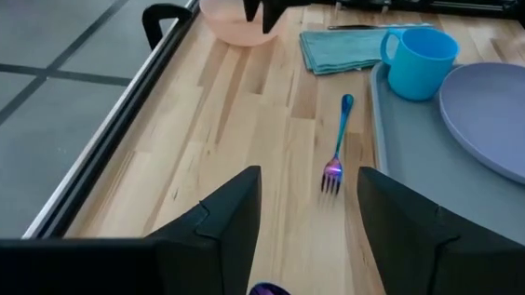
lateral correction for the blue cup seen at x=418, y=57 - Right by 7 inches.
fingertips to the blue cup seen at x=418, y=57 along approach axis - 14 inches.
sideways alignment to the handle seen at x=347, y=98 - Right by 3 inches.
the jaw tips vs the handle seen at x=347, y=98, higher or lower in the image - Lower.
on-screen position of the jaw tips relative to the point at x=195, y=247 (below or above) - Above.
